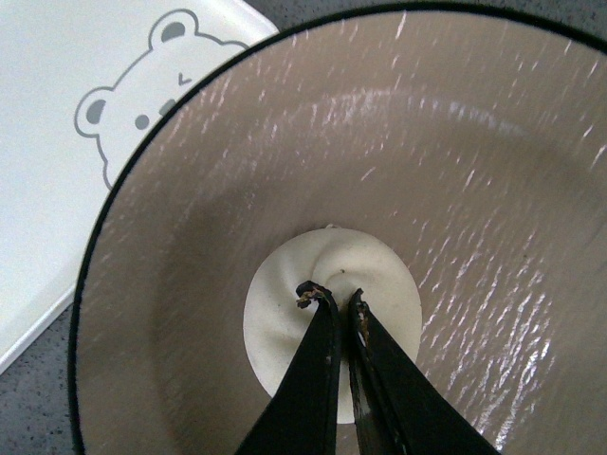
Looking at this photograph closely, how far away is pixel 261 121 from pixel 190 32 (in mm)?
130

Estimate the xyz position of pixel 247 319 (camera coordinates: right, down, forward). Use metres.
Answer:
(-0.017, 0.026, 0.111)

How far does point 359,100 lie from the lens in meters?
0.143

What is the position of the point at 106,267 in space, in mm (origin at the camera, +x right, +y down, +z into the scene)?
(-75, 13, 144)

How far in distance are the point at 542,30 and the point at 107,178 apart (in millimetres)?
222

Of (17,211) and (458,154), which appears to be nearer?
(458,154)

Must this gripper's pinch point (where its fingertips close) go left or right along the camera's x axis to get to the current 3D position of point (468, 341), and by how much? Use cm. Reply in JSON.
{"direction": "right", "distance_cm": 4.5}

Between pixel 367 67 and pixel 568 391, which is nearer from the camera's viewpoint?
pixel 568 391

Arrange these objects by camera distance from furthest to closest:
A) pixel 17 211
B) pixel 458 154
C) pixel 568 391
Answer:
pixel 17 211 > pixel 458 154 > pixel 568 391

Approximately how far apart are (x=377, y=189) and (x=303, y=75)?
5.2cm

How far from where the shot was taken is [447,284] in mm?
129

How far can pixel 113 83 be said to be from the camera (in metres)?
0.246

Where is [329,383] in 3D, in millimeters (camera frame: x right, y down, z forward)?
(5, 27, 68)

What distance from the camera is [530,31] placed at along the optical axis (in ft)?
0.379

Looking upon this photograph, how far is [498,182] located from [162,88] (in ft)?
0.647

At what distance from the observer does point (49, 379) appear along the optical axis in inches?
7.88

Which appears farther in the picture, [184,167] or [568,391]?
[184,167]

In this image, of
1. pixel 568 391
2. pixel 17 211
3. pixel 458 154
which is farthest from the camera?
pixel 17 211

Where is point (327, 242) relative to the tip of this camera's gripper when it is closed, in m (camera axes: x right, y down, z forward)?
(-0.002, -0.019, 0.008)

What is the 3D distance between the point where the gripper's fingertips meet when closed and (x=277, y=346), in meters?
0.018

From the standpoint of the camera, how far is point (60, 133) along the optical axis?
0.812ft

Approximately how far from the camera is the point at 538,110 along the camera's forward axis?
120 mm

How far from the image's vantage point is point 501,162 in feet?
0.426

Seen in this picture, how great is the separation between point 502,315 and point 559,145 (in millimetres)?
57

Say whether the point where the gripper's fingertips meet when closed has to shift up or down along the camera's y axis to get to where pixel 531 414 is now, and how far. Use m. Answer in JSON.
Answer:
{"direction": "down", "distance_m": 0.034}

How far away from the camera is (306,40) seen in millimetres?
140

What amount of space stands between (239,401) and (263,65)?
128 millimetres
